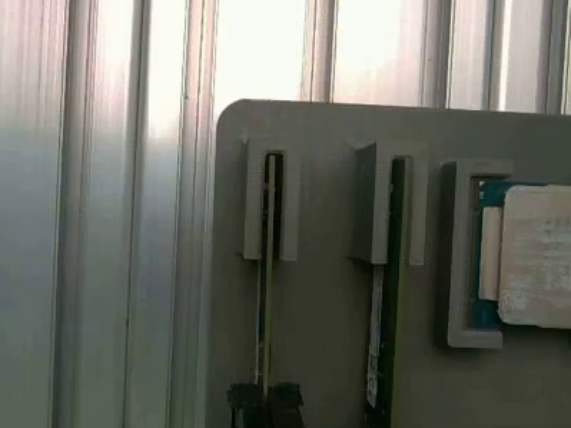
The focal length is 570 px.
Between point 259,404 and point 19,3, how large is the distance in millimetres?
150

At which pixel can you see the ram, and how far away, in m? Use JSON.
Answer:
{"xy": [266, 264], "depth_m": 0.161}

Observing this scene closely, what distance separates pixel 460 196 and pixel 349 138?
0.126ft

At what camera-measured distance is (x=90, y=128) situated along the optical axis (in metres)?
0.184

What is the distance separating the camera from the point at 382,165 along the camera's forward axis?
0.168 meters

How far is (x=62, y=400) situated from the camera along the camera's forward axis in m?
0.182

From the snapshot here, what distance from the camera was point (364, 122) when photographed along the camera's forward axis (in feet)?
0.611

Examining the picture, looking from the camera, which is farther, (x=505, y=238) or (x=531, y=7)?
(x=531, y=7)

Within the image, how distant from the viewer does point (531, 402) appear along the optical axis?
192 millimetres

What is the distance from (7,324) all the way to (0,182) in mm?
48

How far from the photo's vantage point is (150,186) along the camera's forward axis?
18.6 centimetres

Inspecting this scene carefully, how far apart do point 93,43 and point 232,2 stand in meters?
0.049

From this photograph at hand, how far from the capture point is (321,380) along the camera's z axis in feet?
0.600

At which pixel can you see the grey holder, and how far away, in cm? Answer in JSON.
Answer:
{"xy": [321, 126], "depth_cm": 18.4}

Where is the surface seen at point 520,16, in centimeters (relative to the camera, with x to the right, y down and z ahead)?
(7.9, -6.7, 20.2)

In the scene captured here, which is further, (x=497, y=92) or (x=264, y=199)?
(x=497, y=92)

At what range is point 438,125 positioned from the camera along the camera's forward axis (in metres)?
0.189

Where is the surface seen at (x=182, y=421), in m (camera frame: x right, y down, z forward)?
(-0.035, 0.070, 0.186)
